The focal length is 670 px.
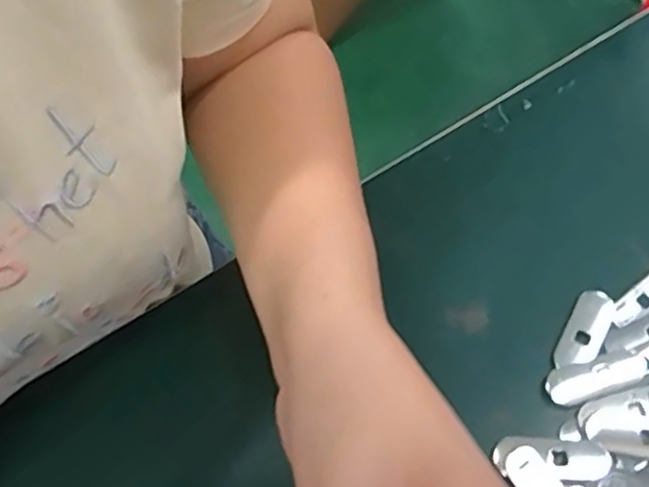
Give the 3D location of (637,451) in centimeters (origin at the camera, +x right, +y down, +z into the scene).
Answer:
(14.5, 9.6, 29.5)

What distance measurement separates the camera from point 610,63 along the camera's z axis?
1.414 feet

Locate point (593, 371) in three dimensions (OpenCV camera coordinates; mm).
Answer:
(132, 63, 315)

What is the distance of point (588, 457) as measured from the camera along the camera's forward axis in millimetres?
291

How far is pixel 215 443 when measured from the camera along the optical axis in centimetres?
35.3

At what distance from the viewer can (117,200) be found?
0.24 metres

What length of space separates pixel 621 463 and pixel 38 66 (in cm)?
28.3

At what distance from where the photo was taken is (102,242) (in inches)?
9.64

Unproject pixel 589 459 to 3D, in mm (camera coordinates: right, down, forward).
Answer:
(121, 98, 291)

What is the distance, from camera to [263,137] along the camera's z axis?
0.978ft

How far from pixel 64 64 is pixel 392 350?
136 millimetres

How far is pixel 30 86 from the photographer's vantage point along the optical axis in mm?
208

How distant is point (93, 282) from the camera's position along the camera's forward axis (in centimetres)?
25.0

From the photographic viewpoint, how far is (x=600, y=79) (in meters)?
0.42

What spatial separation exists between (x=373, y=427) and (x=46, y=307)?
0.431 ft
